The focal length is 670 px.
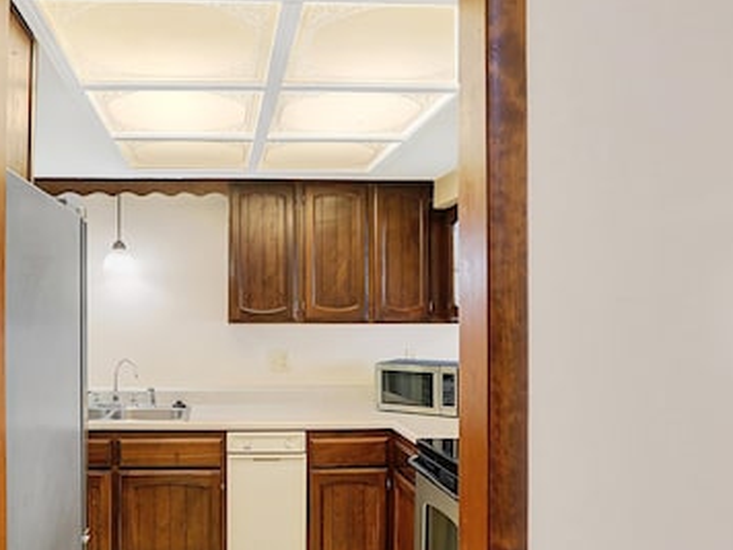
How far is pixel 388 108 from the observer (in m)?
2.60

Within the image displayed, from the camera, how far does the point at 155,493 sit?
10.8 ft

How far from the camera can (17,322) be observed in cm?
113

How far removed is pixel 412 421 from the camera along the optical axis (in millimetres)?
3678

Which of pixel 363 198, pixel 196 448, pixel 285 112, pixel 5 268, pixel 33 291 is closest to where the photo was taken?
pixel 5 268

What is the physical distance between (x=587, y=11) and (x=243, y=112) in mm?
1719

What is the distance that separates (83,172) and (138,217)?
1.99 ft

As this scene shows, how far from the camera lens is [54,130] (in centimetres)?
270

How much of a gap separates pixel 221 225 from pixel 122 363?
1073 mm

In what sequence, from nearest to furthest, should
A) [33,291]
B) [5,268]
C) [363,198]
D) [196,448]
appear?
[5,268]
[33,291]
[196,448]
[363,198]

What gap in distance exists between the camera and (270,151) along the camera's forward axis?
128 inches

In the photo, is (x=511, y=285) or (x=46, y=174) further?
(x=46, y=174)

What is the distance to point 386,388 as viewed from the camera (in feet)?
13.3

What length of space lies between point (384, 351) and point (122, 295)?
5.56ft

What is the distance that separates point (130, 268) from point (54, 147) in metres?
1.23

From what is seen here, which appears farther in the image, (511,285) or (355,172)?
(355,172)

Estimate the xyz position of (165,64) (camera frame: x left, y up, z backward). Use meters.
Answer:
(0.62, 0.65, -2.05)

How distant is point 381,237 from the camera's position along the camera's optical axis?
13.2 feet

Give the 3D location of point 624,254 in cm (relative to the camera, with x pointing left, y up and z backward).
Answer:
(-37, 3, -107)

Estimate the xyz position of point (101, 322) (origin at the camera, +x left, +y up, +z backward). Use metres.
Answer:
(1.66, -0.29, -4.00)

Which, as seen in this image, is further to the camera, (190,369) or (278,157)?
(190,369)

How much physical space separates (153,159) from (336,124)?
42.8 inches

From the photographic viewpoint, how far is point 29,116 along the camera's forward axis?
5.17 ft
